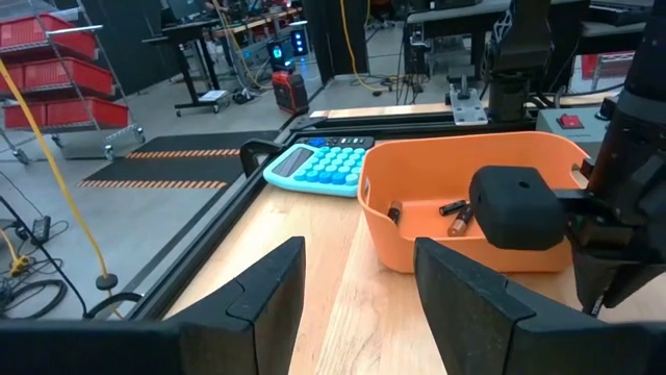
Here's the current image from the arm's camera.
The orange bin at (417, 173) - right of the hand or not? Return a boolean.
true
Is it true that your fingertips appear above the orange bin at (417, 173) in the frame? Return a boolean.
false
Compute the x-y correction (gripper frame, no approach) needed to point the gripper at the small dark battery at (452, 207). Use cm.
12.0 cm right, then 9.2 cm down
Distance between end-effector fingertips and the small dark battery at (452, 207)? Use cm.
approximately 29.5 cm
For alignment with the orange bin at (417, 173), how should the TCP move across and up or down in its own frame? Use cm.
8.3 cm right, then 5.9 cm down
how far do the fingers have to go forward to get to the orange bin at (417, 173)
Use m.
approximately 0.277 m
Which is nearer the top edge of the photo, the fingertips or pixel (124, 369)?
the fingertips
